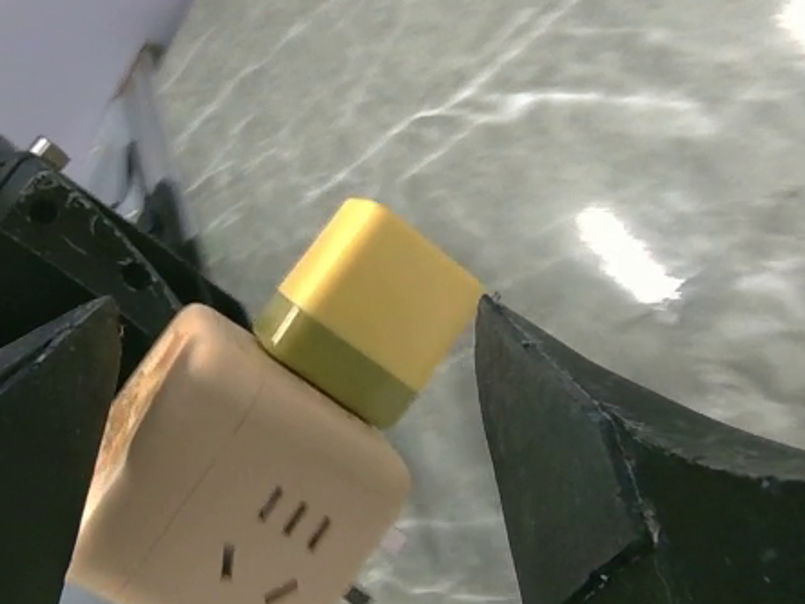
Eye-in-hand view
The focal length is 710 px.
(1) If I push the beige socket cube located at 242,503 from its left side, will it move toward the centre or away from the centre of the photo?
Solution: toward the centre
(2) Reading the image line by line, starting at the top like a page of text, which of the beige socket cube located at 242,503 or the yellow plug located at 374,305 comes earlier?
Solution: the yellow plug
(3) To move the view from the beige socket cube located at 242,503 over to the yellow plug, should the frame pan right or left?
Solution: right
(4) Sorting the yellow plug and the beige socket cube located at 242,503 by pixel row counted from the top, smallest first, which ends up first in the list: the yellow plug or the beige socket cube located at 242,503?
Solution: the yellow plug
